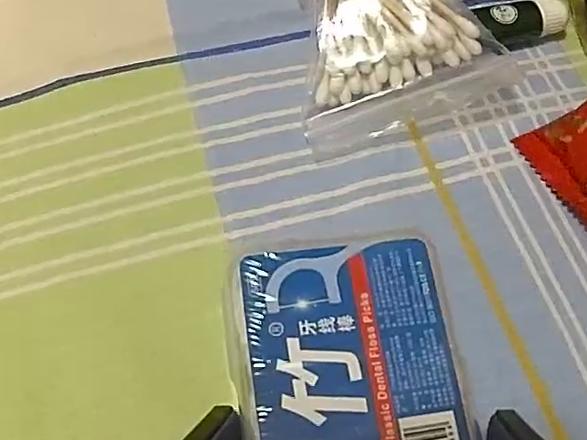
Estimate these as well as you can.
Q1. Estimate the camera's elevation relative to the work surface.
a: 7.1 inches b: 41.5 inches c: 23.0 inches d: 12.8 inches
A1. a

